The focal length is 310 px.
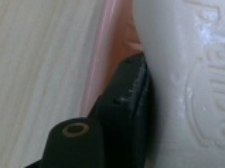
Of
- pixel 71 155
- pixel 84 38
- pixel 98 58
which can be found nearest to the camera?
pixel 71 155

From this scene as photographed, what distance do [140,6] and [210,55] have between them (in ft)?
0.08

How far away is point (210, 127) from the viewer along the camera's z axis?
0.07 meters

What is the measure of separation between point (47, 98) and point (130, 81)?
0.338 ft

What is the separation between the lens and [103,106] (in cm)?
7.2

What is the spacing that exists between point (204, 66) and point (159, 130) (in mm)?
20

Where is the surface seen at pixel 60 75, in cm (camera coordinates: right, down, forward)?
(-2.6, -0.5, 17.4)

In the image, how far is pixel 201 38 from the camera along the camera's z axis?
0.238 ft

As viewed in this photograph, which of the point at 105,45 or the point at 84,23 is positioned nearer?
the point at 105,45

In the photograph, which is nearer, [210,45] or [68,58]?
[210,45]

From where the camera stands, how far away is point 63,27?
17.5 centimetres

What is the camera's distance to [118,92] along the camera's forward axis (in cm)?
7.6

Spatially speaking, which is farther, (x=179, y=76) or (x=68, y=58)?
(x=68, y=58)

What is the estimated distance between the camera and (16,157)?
0.18 meters

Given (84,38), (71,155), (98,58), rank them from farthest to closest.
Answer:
(84,38)
(98,58)
(71,155)

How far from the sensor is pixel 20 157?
0.584ft

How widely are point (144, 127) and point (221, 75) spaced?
0.081 feet

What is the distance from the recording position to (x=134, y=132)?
0.07 m

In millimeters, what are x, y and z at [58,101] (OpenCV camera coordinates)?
(-27, 9, 174)

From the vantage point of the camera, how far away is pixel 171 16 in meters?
0.07

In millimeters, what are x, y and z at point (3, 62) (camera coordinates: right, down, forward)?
(-57, -12, 183)
